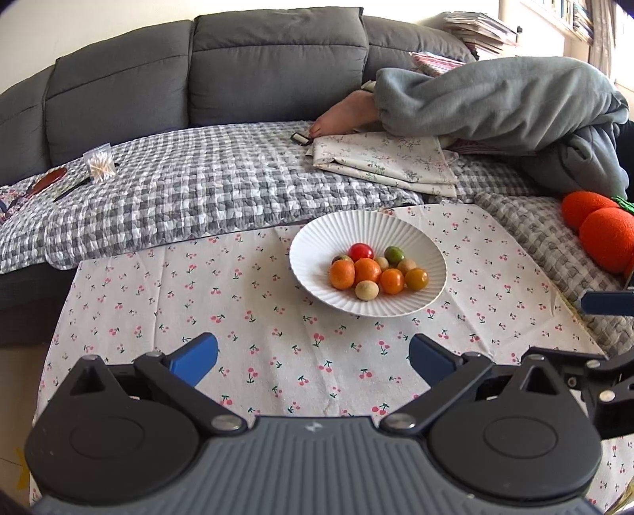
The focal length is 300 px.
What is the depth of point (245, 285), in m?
0.40
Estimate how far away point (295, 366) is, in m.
0.32
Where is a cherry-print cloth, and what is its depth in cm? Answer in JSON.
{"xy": [291, 356], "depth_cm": 32.4}
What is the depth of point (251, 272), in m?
0.42
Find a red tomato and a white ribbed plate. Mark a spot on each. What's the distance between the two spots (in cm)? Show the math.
Red tomato: at (359, 251), depth: about 41.2 cm
White ribbed plate: at (329, 237), depth: about 44.6 cm
Offset across the image: about 4.8 cm
Depth offset = 44.6 - 41.2 = 3.4 cm
Straight-line distance = sqrt(offset across the image^2 + depth offset^2) = sqrt(4.8^2 + 3.4^2) = 5.9 cm
